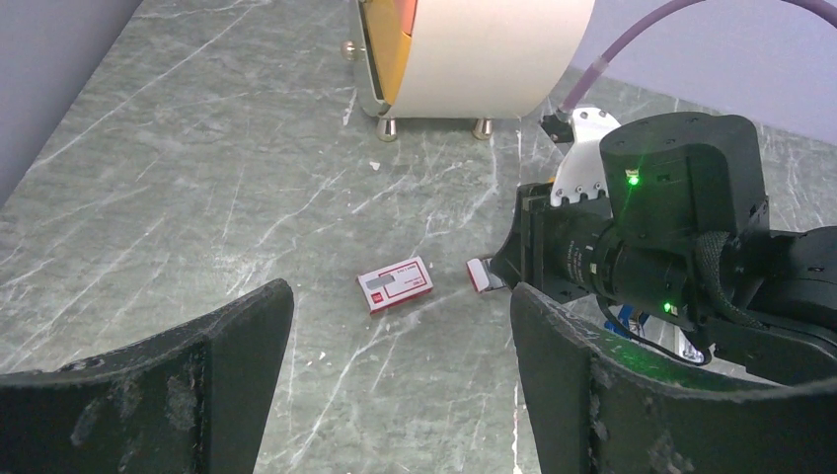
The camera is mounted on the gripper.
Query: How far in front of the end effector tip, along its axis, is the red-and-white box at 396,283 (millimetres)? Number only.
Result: 152
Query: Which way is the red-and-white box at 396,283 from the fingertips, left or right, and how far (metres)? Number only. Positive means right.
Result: -0.016
